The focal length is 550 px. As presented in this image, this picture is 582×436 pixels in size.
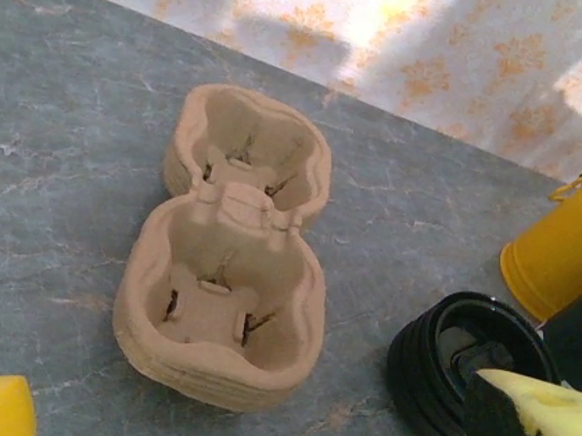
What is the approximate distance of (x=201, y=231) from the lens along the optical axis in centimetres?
30.6

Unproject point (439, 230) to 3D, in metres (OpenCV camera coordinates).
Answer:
(0.133, 0.011, 0.505)

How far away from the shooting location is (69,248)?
32.5 centimetres

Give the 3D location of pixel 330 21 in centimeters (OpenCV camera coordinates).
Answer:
(3.9, -19.7, 54.6)

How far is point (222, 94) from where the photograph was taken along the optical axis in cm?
36.9

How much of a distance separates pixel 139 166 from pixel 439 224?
0.276 m

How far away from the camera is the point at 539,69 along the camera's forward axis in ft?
1.943

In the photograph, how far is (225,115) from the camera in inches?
14.74

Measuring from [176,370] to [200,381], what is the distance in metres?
0.012

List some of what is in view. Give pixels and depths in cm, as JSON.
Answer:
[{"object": "black lids", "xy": [453, 373], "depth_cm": 33.9}, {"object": "carrier", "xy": [225, 283], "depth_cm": 32.5}]

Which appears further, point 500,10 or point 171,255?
point 500,10

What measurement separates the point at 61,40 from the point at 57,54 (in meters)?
0.020

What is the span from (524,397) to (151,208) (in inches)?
12.56

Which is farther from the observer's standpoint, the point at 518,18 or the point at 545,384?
the point at 518,18

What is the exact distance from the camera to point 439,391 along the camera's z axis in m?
0.322

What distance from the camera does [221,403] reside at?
10.37 inches

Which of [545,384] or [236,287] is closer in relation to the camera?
[545,384]

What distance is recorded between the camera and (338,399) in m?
0.350
